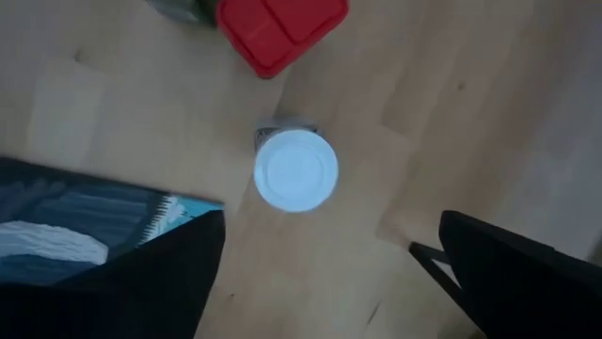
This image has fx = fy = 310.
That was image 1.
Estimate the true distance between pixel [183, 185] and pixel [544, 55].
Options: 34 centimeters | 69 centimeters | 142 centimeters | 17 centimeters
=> 34 centimeters
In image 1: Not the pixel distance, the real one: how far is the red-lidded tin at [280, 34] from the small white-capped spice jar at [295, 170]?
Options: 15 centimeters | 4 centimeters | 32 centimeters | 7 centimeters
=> 7 centimeters
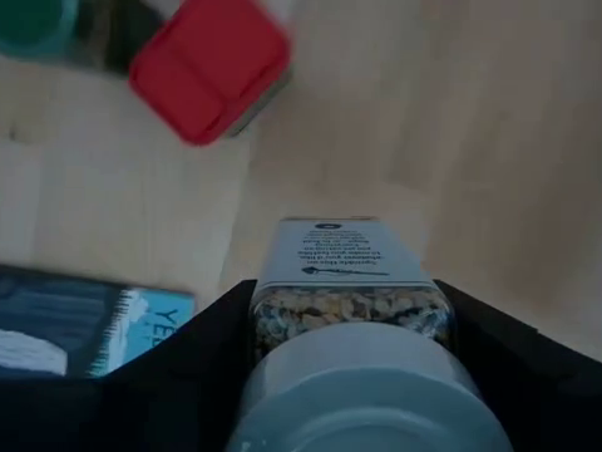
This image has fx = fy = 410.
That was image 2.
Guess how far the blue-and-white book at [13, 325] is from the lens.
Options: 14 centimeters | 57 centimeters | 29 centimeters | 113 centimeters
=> 29 centimeters
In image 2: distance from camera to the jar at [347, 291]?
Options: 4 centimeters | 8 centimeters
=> 8 centimeters
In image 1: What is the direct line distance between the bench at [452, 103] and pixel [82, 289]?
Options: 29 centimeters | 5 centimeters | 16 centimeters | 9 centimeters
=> 29 centimeters
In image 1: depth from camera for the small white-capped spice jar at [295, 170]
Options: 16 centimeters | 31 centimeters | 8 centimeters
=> 16 centimeters
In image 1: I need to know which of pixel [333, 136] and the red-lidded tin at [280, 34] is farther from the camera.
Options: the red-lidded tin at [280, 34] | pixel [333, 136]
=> pixel [333, 136]
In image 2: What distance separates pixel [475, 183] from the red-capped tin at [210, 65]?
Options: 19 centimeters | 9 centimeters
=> 19 centimeters
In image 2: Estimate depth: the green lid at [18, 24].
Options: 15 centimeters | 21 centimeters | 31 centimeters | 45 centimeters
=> 15 centimeters
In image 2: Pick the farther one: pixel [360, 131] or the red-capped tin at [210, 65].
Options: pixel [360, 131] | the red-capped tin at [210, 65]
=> pixel [360, 131]
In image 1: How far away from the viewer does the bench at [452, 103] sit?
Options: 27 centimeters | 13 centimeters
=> 27 centimeters
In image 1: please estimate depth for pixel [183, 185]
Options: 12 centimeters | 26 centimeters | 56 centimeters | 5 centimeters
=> 26 centimeters
